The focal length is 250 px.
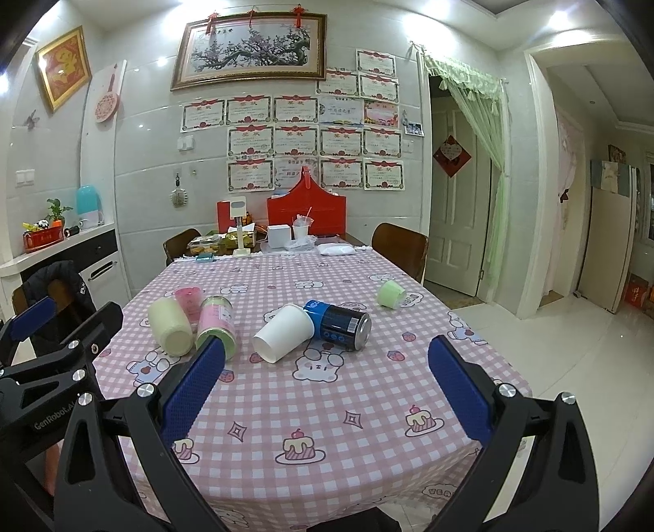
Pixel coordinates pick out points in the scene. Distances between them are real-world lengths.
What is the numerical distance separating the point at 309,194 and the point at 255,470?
1.21 metres

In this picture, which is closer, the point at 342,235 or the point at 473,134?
the point at 342,235

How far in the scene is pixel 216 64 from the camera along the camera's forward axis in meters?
1.07

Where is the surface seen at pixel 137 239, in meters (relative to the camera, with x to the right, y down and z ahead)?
(-1.237, -0.177, 1.310)

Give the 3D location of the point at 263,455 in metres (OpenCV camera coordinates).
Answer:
(-0.070, 0.210, 0.216)

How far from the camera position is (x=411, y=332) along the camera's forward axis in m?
0.46

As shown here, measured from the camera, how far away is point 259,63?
44.37 inches

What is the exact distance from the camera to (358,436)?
0.25m

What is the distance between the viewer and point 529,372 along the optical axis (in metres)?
1.13

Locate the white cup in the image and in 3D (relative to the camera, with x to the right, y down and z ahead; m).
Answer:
[284,332], at (-0.065, 0.104, 0.383)

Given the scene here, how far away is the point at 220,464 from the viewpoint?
19.5 cm

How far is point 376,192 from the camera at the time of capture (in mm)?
1542

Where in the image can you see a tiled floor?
[572,360]

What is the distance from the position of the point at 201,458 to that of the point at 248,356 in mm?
208

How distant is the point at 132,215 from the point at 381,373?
1687 millimetres

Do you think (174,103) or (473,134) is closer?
(174,103)

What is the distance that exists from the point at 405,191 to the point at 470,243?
1.08 meters

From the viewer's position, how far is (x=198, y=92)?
3.678 feet
